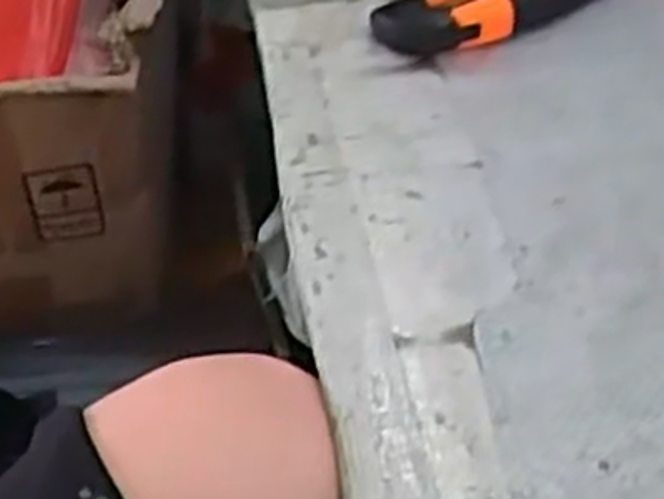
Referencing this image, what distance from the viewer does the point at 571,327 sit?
0.38m

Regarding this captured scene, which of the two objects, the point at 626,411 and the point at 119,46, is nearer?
the point at 626,411

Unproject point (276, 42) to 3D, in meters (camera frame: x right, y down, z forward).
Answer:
(-0.022, -0.084, 0.489)

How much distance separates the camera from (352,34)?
48.7 cm

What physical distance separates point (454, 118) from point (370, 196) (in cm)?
5.7

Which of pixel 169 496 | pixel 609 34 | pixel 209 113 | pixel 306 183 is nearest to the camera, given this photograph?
pixel 169 496

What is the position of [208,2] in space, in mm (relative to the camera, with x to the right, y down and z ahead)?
(-82, -164, 801)

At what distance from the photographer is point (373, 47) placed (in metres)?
0.48

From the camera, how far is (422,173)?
0.42 meters

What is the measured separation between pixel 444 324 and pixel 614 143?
0.11m

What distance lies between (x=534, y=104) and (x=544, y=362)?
12.6cm

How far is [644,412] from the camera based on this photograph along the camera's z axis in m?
0.36

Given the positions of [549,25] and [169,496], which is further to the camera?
[549,25]

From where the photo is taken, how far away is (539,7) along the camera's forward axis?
0.49 m

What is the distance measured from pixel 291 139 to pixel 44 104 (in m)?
0.23

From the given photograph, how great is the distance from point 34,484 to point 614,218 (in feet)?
0.68

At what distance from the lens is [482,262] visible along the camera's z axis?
0.40 meters

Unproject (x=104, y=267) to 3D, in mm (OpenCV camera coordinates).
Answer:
(-146, 11, 767)

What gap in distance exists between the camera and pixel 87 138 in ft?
2.15

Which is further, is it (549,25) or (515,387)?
(549,25)

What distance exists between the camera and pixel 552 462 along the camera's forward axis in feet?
1.12

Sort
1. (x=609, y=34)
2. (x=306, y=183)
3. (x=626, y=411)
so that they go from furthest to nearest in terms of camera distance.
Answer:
(x=609, y=34) → (x=306, y=183) → (x=626, y=411)

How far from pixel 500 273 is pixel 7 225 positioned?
1.303ft
